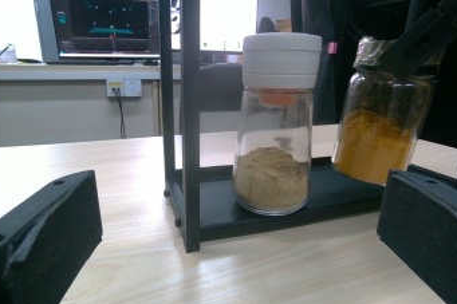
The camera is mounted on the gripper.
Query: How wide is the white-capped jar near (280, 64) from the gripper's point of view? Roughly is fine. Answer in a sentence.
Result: The estimated width of the white-capped jar near (280, 64) is 2 inches.
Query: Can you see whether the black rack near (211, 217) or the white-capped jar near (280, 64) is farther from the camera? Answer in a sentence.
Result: Of the black rack near (211, 217) and the white-capped jar near (280, 64), the one sitting further away is the black rack.
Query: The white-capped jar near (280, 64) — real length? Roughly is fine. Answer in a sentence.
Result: The estimate for the length of the white-capped jar near (280, 64) is 6 inches.
